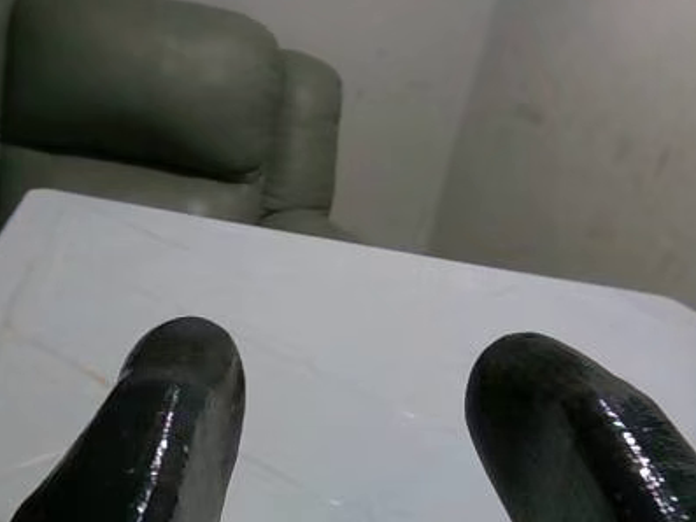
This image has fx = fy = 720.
The range from the camera to point (x=682, y=146) is 106 centimeters.
The range from the camera to point (x=30, y=358) is 38 centimeters.
Of the pair point (x=204, y=386) and point (x=684, y=261), the one farther out is point (x=684, y=261).
The camera is separated from point (x=649, y=512) by 6 centimeters.
